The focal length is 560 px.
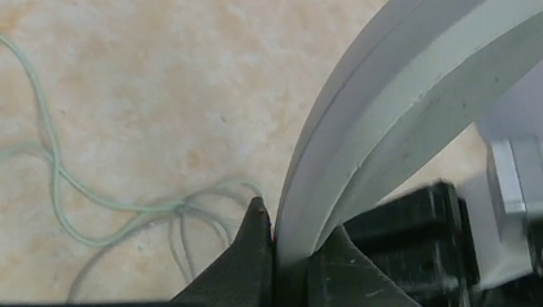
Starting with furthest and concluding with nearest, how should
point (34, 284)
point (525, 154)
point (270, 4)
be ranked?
point (270, 4), point (34, 284), point (525, 154)

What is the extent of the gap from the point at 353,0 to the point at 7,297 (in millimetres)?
534

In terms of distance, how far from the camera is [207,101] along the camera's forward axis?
579 mm

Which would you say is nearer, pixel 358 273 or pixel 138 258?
pixel 358 273

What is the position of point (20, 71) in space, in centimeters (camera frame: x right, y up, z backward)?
(-21.7, 7.1, -49.2)

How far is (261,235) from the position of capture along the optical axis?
0.349 ft

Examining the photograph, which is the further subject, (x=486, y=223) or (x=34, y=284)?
(x=34, y=284)

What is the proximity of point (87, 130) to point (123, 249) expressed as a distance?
0.364 ft

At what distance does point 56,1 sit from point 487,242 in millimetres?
436

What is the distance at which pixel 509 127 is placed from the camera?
2.687 feet

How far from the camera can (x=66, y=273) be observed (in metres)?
0.465

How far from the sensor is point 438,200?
0.300 m

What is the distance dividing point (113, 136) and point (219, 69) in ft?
0.464

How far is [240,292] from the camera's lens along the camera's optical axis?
80mm

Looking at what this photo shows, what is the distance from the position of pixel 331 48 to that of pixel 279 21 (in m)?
0.076

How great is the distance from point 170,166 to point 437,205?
11.95 inches

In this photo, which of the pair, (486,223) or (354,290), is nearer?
(354,290)

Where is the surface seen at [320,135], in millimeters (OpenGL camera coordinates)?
(9, 3, -98)

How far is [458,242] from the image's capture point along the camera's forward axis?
295mm

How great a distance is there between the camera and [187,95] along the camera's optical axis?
56.9 cm

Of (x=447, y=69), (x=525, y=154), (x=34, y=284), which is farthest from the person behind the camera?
(x=34, y=284)

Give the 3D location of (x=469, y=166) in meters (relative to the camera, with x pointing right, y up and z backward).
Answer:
(0.273, -0.017, -0.758)

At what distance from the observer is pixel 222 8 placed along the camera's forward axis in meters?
0.623
